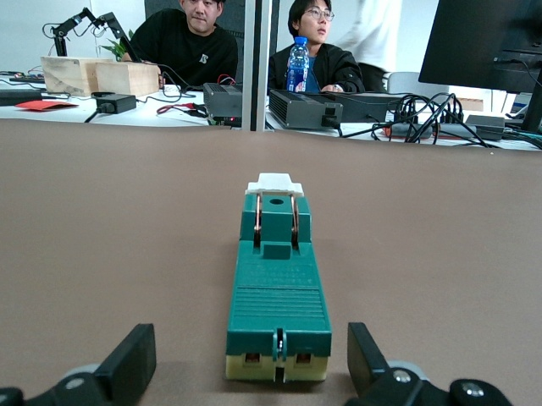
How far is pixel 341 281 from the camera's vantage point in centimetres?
20.8

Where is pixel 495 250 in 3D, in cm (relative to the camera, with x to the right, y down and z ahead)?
(17.5, 3.5, 25.6)

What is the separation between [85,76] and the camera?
86.3 cm

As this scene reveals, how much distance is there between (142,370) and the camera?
135 mm

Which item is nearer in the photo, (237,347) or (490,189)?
(237,347)

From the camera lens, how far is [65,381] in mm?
103

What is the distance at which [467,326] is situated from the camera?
0.18 m

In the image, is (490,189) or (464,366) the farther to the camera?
(490,189)

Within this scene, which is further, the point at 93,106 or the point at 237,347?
the point at 93,106

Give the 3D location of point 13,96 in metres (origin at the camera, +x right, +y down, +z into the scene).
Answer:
(-0.581, -0.246, 0.728)

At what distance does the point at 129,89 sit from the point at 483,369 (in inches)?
38.31

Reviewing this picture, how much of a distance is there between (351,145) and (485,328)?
40.4cm

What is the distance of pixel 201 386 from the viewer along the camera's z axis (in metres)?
0.14

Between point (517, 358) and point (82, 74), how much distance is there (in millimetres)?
1032

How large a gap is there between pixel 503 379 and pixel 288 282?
107 millimetres

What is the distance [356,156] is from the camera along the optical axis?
49.0 centimetres

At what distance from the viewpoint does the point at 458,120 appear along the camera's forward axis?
69.5cm

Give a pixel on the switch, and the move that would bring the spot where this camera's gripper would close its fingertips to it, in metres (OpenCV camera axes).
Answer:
(278, 280), offset (0.012, -0.027, -0.009)
